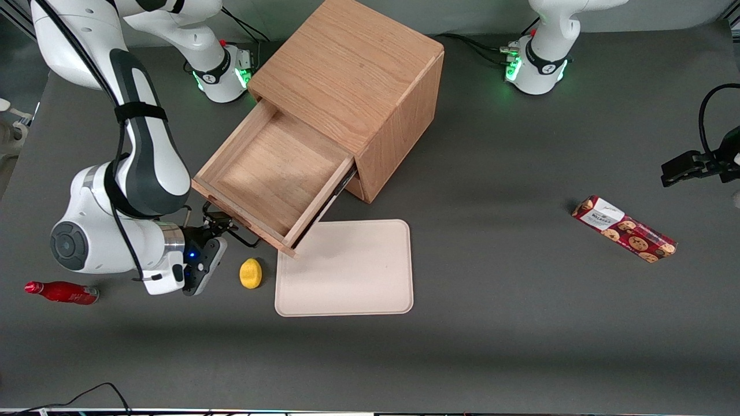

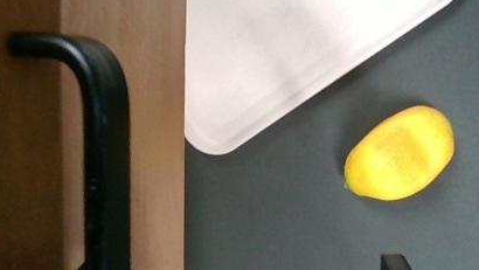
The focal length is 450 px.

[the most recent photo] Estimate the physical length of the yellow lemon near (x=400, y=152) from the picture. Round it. 8 cm
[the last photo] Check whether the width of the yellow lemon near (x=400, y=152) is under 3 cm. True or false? false
